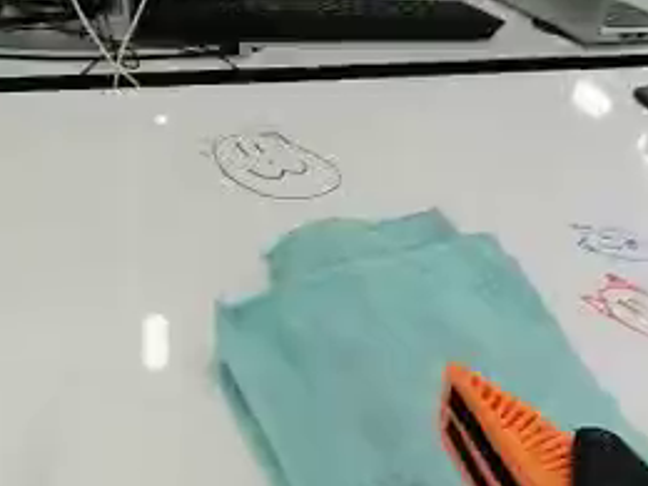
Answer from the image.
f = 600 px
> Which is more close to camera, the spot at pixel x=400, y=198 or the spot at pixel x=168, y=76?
spot at pixel x=400, y=198
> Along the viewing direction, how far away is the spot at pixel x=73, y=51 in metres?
0.604
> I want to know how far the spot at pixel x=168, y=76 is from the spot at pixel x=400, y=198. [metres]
0.299
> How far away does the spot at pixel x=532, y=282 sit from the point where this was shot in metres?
0.418
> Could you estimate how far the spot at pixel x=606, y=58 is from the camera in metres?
0.773
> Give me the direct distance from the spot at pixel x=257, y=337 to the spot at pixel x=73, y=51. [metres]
0.448
